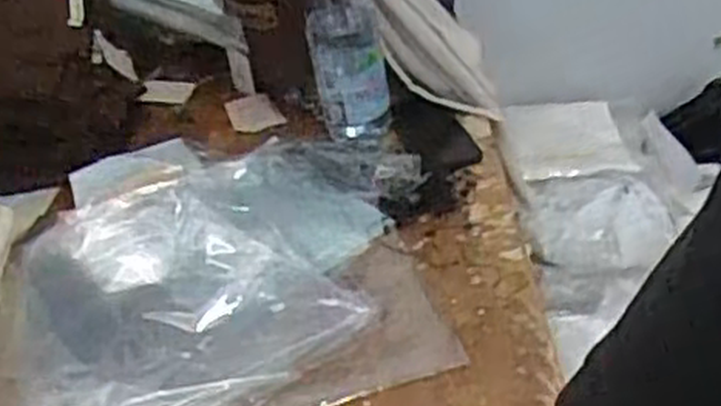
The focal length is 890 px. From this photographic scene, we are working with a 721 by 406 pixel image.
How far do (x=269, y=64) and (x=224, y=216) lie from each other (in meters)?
0.266

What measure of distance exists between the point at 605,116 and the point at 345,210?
2.704ft

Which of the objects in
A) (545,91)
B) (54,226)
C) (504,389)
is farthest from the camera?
(545,91)

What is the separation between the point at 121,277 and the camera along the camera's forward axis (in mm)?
925

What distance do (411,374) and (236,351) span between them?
163 millimetres

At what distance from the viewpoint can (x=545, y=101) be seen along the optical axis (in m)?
1.657

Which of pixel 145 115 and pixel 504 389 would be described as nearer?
pixel 504 389

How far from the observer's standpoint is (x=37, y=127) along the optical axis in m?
1.039

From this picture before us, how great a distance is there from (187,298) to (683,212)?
0.868m

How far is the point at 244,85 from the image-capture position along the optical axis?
3.978 ft

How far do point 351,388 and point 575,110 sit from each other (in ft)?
3.187

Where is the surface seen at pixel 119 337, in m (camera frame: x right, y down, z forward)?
(-0.230, 0.128, 0.862)

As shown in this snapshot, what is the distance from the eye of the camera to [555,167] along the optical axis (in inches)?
59.85

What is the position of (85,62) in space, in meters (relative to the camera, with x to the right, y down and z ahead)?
(-0.343, -0.176, 1.108)

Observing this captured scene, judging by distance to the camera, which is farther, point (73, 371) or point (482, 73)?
point (482, 73)

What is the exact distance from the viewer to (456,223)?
0.969m

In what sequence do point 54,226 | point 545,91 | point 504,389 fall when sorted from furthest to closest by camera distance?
point 545,91 > point 54,226 > point 504,389

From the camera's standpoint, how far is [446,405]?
0.780 metres

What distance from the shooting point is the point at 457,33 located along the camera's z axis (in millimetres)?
1228

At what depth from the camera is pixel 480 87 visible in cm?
121.1

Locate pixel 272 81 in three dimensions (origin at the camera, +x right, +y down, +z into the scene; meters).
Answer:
(-0.117, -0.163, 1.184)

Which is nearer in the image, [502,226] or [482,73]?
[502,226]

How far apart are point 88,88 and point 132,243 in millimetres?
267
